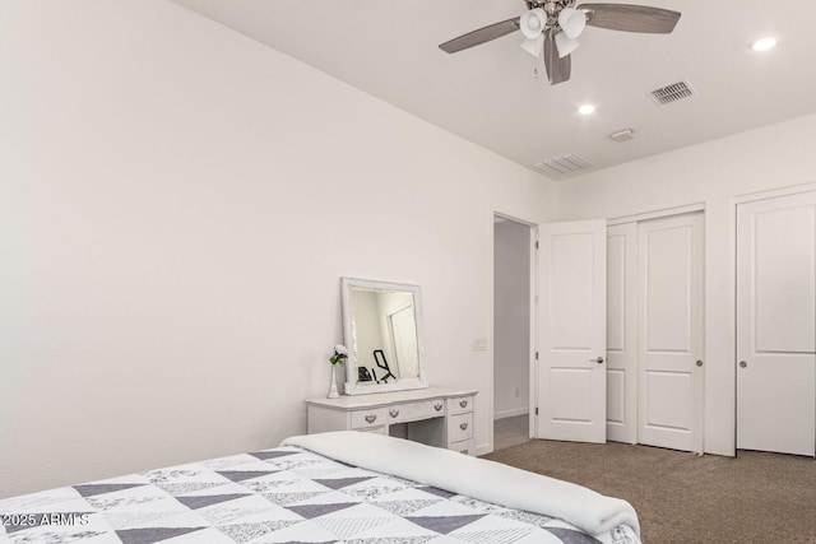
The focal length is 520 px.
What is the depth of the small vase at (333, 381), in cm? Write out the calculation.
Endpoints: (333, 364), (333, 398)
Real size ≈ 22.7 cm
Apparent size = 398 − 364 = 34 px
Distance from the camera = focal length × real size / apparent size = 520 × 22.7 / 34 = 347.2 cm
